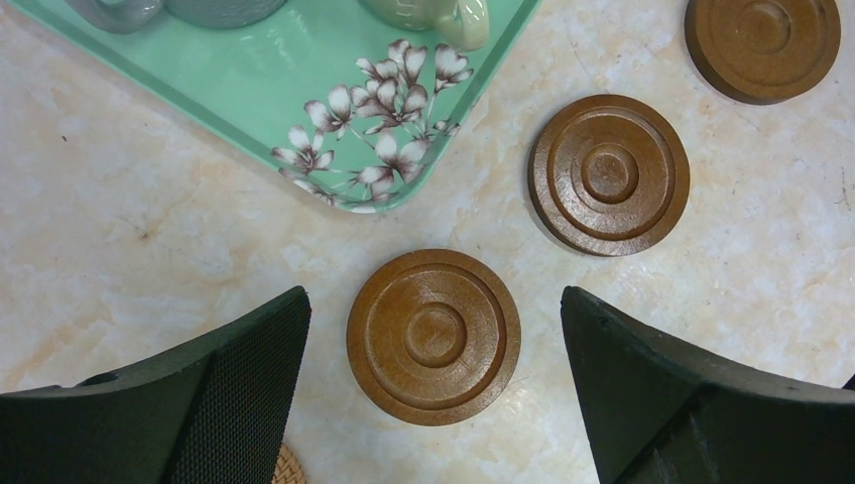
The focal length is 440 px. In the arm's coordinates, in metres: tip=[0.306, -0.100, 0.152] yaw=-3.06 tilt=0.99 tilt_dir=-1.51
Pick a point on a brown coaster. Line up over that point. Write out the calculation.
Brown coaster: pixel (435, 318)
Where the gripper would land: (426, 296)
Gap right in the image ≈ 0.005 m
Gap up in the image ≈ -0.013 m
Image right, in the arm's axes = (cos(yaw), sin(yaw)) = (cos(-3.06), sin(-3.06)) = (-0.997, -0.082)
Image up, in the arm's axes = (-sin(yaw), cos(yaw)) = (0.082, -0.997)
Move = gap right · image right + gap up · image up = 0.005 · (-0.997, -0.082) + (-0.013) · (0.082, -0.997) = (-0.006, 0.013) m
New position = tip + move = (0.306, -0.100) + (-0.006, 0.013) = (0.300, -0.087) m
Length of the move = √((-0.006)² + 0.013²) = 0.014 m
Already lined up (within 0.02 m)? 0.014 < 0.02, so yes
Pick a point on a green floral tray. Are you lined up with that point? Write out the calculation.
Green floral tray: pixel (337, 93)
Where the gripper would land: (426, 296)
Gap right in the image ≈ -0.059 m
Gap up in the image ≈ 0.131 m
Image right, in the arm's axes = (cos(yaw), sin(yaw)) = (cos(-3.06), sin(-3.06)) = (-0.997, -0.082)
Image up, in the arm's axes = (-sin(yaw), cos(yaw)) = (0.082, -0.997)
Move = gap right · image right + gap up · image up = -0.059 · (-0.997, -0.082) + 0.131 · (0.082, -0.997) = (0.070, -0.126) m
New position = tip + move = (0.306, -0.100) + (0.070, -0.126) = (0.376, -0.226) m
Length of the move = √(0.070² + (-0.126)²) = 0.144 m
Lined up (within 0.02 m)? 0.144 ≥ 0.02, so no
